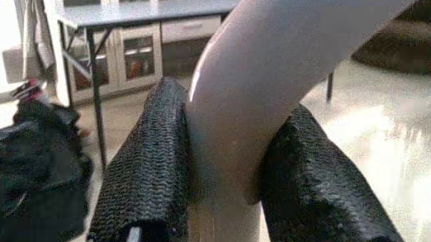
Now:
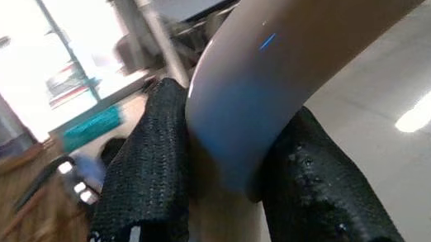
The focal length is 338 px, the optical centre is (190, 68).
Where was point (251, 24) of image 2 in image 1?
moved
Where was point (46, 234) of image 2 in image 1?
out of view
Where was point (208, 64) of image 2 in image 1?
moved
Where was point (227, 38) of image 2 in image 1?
moved
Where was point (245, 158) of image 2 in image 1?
on the gripper
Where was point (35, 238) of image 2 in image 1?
out of view
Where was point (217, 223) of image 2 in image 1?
on the gripper
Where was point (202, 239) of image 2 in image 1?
on the gripper
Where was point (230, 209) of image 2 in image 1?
on the gripper
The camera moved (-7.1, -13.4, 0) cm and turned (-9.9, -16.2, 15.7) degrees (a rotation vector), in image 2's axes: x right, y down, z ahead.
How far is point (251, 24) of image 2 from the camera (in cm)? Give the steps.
In image 1: it moved, so can't triangulate
Estimated depth ≈ 6.2 cm
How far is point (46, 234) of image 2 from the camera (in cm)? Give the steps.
In image 1: out of view, so can't triangulate
Estimated depth ≈ 90.1 cm
